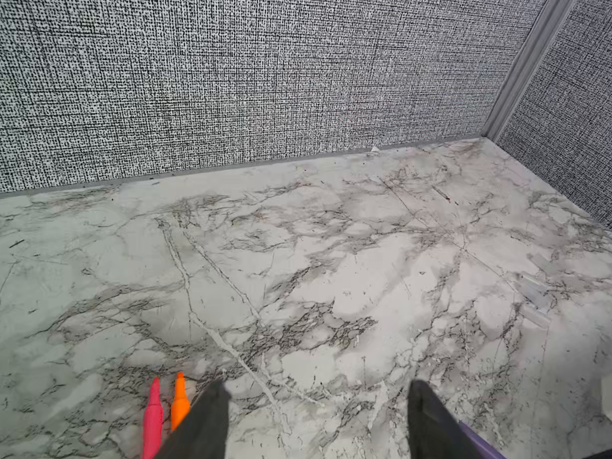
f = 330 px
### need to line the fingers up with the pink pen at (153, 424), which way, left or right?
left

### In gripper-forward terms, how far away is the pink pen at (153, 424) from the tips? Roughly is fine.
11 cm

